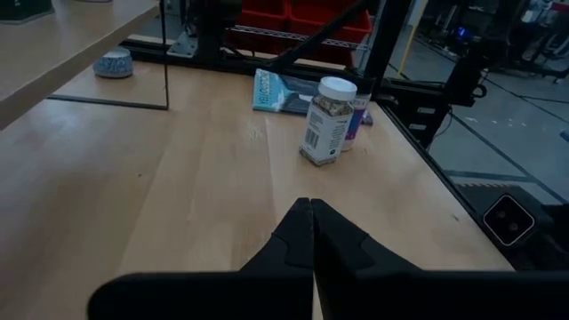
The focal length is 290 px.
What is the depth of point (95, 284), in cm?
20.9
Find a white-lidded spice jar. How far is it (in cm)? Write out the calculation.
Position in the image: (331, 109)
Endpoints: (313, 163), (341, 78)
Span in the image = √((341 − 313)² + (163 − 78)²) = 89 px
True span ≈ 11.1 cm
Depth = focal length × true span ÷ span in the image = 290 × 11.1 ÷ 89 = 36.2 cm
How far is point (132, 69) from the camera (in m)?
0.516
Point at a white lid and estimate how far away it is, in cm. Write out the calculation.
Position in the image: (336, 88)
Endpoints: (320, 83), (355, 94)
Span in the image = √((355 − 320)² + (94 − 83)²) = 37 px
True span ≈ 4.2 cm
Depth = focal length × true span ÷ span in the image = 290 × 4.2 ÷ 37 = 32.9 cm
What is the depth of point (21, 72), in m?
0.145
